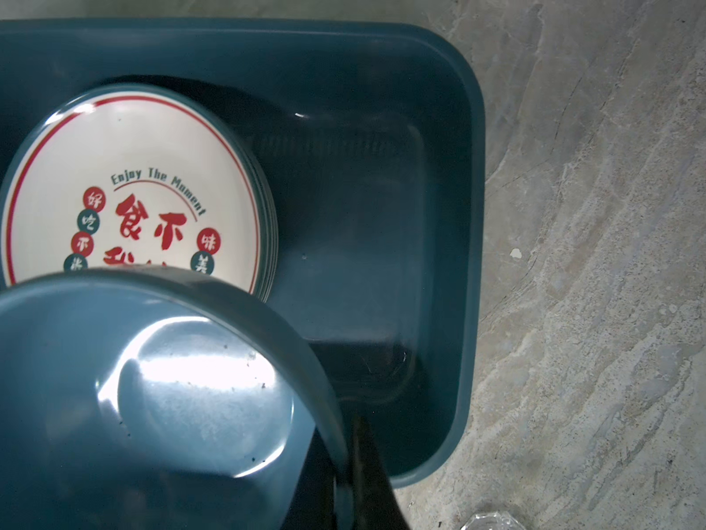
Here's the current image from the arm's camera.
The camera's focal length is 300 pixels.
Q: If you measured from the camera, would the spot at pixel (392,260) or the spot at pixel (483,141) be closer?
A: The spot at pixel (483,141) is nearer.
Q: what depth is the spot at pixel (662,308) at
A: The depth is 23.7cm.
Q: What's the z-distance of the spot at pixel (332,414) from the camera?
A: The camera is 7.5cm from the spot at pixel (332,414).
